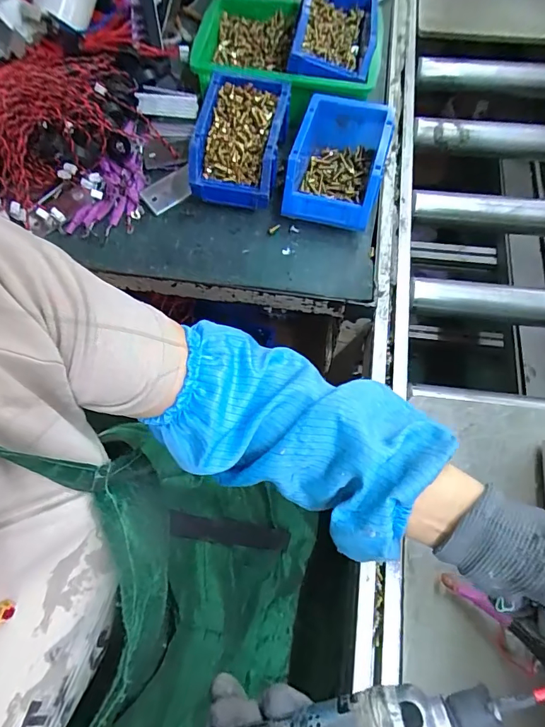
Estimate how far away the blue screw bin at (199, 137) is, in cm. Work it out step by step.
Edges: (249, 78), (224, 206)
Actual span ≈ 17.1 cm
Span in the image = √((249 - 224)² + (206 - 78)²) = 130 px
Focal length ≈ 430 px
Depth = focal length · actual span / span in the image = 430 · 17.1 / 130 = 56.6 cm
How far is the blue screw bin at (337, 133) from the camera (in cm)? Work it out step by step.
Edges: (352, 100), (321, 224)
Actual span ≈ 16.5 cm
Span in the image = √((352 - 321)² + (224 - 100)²) = 128 px
Depth = focal length · actual span / span in the image = 430 · 16.5 / 128 = 55.4 cm
